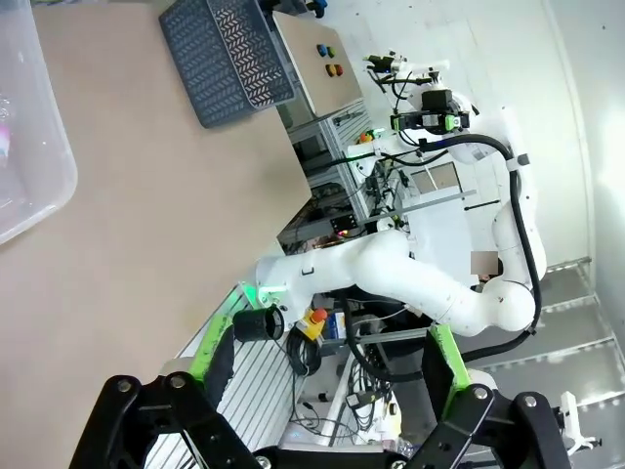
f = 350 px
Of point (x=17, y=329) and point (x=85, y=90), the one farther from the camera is point (x=85, y=90).
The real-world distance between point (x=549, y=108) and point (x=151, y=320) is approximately 296.0 centimetres.
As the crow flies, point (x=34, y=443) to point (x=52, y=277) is 22.1 centimetres.
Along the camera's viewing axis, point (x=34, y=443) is 28.1 centimetres out.
